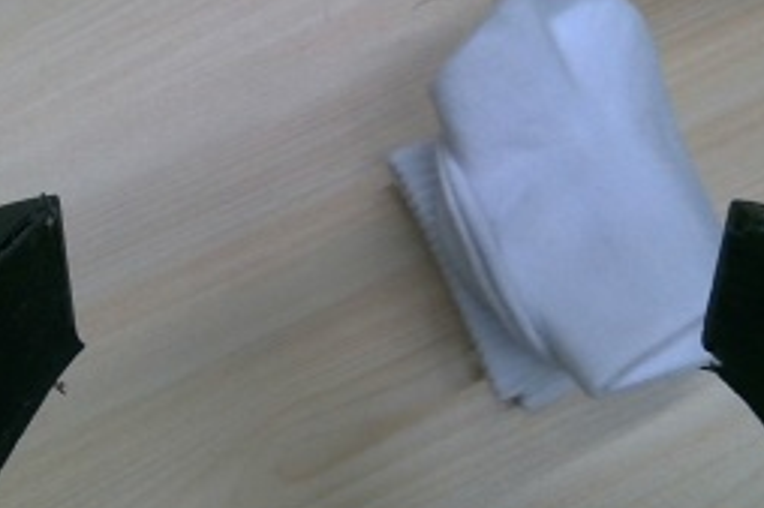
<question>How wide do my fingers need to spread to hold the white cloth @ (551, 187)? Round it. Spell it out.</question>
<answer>Seven centimetres.</answer>
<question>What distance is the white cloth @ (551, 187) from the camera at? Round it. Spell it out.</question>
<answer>Fifteen centimetres.</answer>
